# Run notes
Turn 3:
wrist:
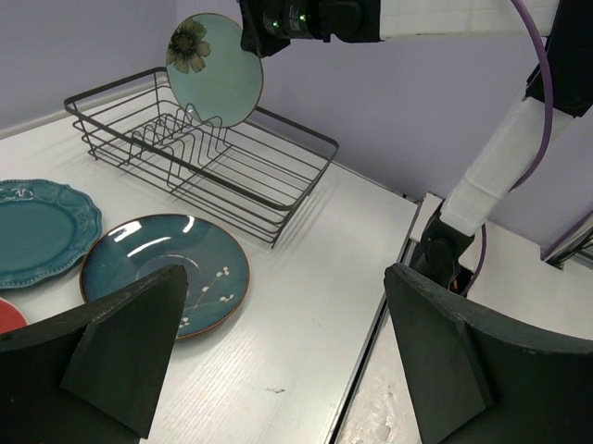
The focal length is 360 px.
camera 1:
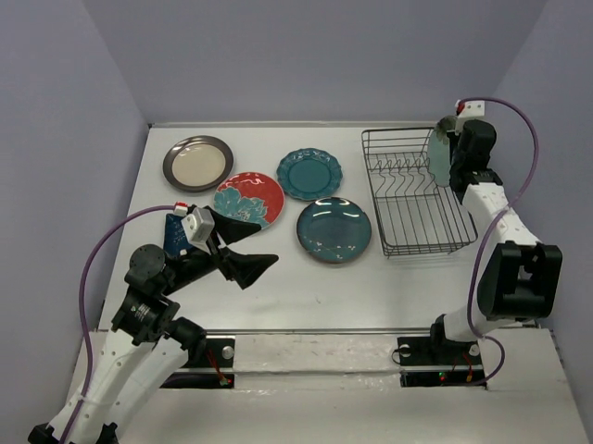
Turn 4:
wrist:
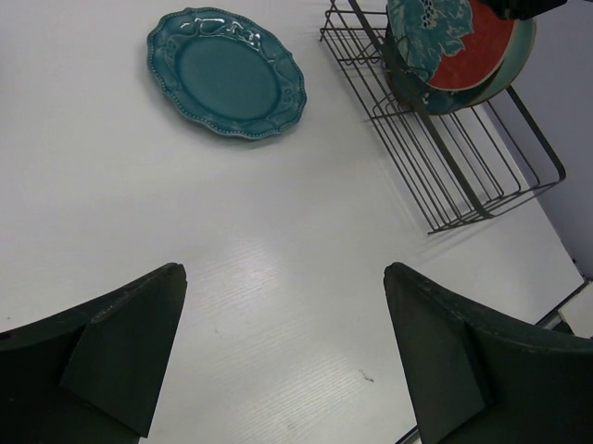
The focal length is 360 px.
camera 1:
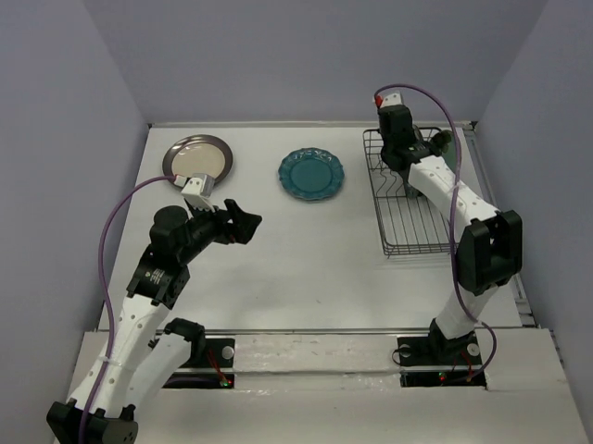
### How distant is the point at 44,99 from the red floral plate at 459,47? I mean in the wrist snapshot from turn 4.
510 mm

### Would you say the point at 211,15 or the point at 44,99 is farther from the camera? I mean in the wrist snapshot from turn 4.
The point at 211,15

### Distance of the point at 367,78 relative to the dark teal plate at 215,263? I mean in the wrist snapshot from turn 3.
511 mm

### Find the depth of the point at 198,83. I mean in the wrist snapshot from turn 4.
443 mm

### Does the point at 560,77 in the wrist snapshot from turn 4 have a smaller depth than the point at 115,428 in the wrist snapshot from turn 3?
No

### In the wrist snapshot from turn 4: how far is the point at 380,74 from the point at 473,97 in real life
173 mm

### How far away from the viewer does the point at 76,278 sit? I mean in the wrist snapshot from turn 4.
315 mm

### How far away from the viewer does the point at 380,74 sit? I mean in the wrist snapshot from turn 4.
621 mm

